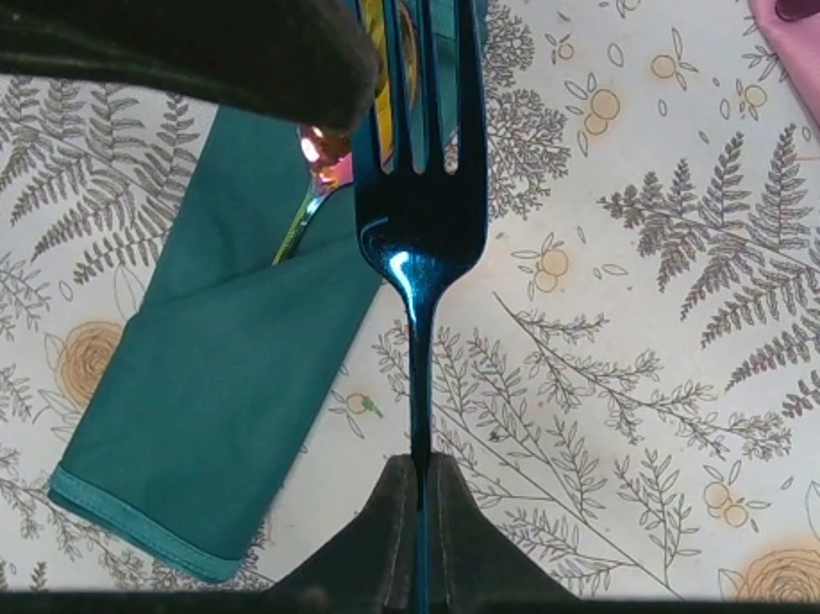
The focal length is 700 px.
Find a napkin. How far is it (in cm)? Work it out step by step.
Pixel: (183, 450)
Endpoints: (139, 546), (307, 181)
Size in pixels = √((307 - 139)² + (546 - 181)²) = 402 px
True size ≈ 15.4 cm
Depth = focal length × true size / size in pixels = 700 × 15.4 / 402 = 26.8 cm
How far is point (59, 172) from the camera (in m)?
0.292
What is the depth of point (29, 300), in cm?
29.8
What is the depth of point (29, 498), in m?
0.305
